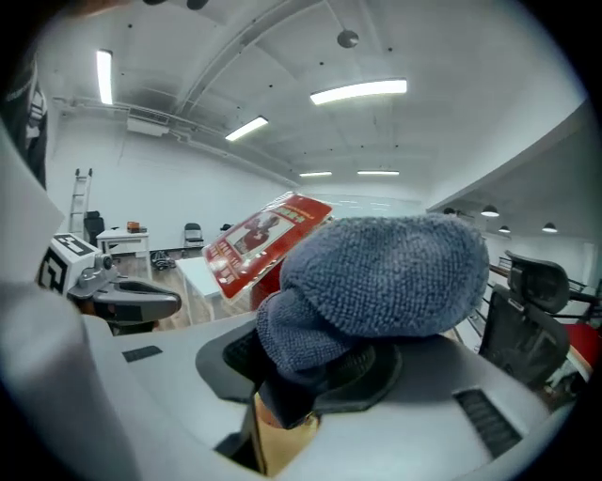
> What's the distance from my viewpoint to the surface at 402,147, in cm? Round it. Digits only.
320
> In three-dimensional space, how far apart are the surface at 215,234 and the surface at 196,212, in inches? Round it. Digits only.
35
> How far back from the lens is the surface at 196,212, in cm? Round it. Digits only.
344
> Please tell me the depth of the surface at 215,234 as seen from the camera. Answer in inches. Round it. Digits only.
158
